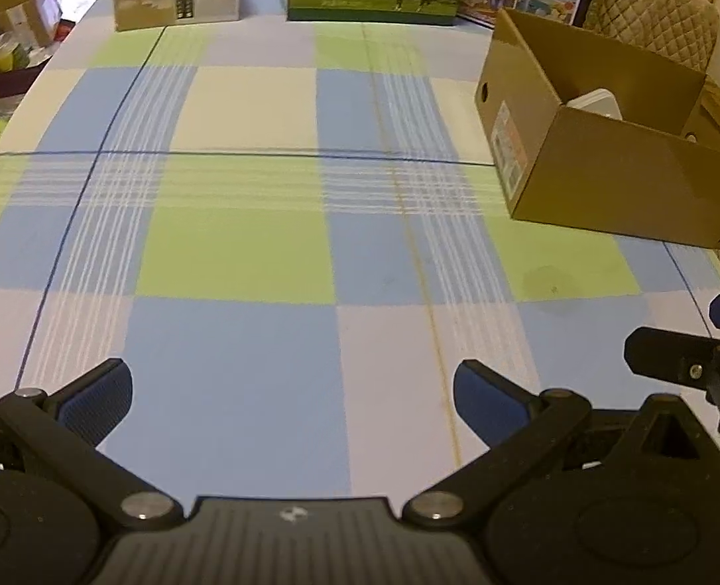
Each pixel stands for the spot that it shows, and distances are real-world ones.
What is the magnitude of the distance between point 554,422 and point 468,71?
0.63 meters

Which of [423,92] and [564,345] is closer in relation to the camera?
[564,345]

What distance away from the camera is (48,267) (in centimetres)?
33.0

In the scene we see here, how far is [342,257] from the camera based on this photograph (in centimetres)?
38.8

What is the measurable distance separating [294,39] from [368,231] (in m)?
0.35

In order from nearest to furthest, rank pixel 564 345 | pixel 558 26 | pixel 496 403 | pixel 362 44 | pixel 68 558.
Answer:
pixel 68 558 < pixel 496 403 < pixel 564 345 < pixel 558 26 < pixel 362 44

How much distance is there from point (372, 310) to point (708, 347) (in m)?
0.25

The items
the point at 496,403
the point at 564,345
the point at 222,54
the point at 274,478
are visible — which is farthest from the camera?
the point at 222,54

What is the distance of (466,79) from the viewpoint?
0.60 metres

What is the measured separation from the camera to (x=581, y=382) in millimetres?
349

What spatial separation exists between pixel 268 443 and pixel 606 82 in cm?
57.1

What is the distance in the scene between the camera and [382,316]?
1.181ft

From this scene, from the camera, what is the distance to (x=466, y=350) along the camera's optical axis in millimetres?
352

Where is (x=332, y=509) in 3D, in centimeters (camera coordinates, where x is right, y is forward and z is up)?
(-0.3, 6.3, -3.0)

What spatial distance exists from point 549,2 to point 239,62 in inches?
19.83

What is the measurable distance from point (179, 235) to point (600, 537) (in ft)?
1.23

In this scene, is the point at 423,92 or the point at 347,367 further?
the point at 423,92

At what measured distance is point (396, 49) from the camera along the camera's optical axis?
2.043ft

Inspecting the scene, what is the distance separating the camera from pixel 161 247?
1.194 ft

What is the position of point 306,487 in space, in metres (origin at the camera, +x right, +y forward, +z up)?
(-0.028, 0.274, -0.114)

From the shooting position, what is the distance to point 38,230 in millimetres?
350

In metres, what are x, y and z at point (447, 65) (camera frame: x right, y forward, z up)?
(0.127, 0.618, 0.304)

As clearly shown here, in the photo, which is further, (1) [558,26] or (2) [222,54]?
(2) [222,54]
